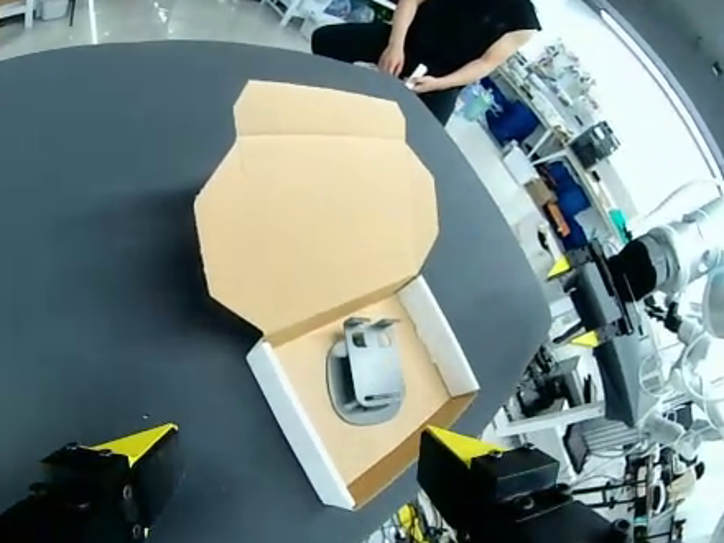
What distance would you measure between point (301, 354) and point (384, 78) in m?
0.69

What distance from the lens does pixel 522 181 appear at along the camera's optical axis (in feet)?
12.01

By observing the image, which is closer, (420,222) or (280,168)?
(280,168)

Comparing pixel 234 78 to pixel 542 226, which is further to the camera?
pixel 542 226

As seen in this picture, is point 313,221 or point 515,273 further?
point 515,273

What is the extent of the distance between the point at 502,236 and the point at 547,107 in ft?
13.56

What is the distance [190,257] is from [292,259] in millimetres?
98

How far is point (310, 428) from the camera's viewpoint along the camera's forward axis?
22.0 cm

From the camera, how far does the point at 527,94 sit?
3.67 meters

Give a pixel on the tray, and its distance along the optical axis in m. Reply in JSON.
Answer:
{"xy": [303, 417], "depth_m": 0.221}

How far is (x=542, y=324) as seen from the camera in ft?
2.01

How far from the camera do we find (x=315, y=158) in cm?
24.7

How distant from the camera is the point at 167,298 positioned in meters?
0.24

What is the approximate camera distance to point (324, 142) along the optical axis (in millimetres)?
253

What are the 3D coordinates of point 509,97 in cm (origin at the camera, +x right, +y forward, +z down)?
(202.4, 391.9, -230.5)

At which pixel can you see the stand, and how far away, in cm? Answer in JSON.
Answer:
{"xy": [367, 374], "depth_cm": 29.0}

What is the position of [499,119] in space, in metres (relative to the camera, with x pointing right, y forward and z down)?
(1.826, 3.950, -1.966)

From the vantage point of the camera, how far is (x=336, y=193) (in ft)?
0.87

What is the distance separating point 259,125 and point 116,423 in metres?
0.23
